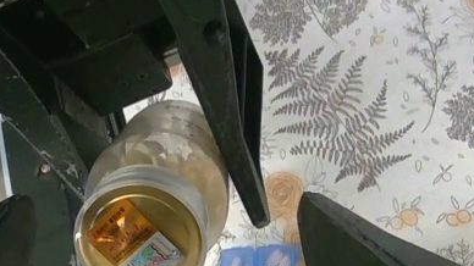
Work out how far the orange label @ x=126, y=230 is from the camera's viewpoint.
About 15.2 cm
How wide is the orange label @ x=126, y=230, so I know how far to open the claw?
About 1.7 cm
